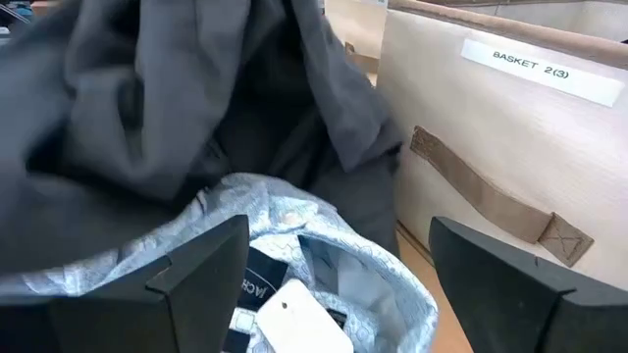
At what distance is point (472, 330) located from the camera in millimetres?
85

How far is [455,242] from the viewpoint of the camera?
0.300 ft

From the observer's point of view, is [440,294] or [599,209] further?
[440,294]

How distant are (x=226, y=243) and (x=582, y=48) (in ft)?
0.630

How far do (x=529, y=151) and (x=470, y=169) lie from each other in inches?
1.84

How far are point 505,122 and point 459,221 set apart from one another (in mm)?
89

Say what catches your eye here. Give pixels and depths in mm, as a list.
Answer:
- white tag (293,319): 163 mm

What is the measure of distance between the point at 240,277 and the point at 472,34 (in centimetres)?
21.3

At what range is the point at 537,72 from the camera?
0.589 ft

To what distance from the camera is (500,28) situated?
19.4 cm

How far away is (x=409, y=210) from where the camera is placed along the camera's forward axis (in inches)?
12.50

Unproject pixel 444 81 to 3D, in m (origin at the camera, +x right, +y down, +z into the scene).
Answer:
(0.097, -0.072, 0.242)

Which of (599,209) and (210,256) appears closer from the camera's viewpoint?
(210,256)

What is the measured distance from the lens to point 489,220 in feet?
0.738

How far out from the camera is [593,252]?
0.172 meters

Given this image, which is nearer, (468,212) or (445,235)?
(445,235)

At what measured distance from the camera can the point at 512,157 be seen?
0.204m

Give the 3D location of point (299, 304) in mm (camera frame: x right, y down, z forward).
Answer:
(-8, 66, 168)
